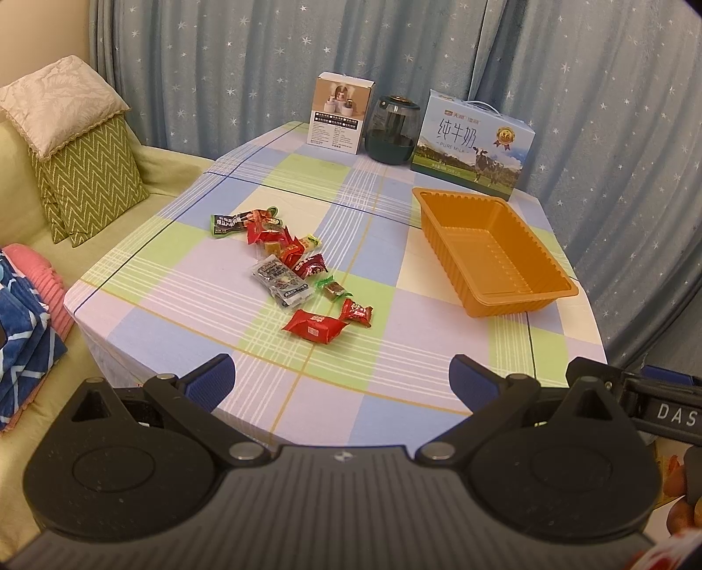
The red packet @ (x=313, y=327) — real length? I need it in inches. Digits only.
2

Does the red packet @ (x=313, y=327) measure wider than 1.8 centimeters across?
yes

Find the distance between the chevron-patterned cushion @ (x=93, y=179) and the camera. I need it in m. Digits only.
0.84

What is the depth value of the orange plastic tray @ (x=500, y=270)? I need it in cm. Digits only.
53

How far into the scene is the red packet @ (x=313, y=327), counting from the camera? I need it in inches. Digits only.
14

